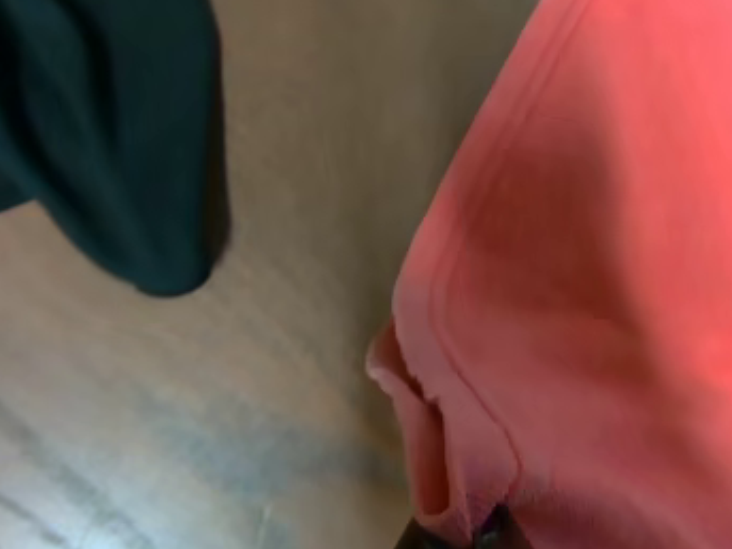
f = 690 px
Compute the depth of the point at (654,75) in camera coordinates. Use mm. 284mm.
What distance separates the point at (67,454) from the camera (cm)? 23.9cm.
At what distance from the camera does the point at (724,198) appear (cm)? 27.9cm.
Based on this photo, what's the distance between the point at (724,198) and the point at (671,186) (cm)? 2.6cm.
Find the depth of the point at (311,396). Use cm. 25.0cm.
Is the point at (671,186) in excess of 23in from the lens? No.
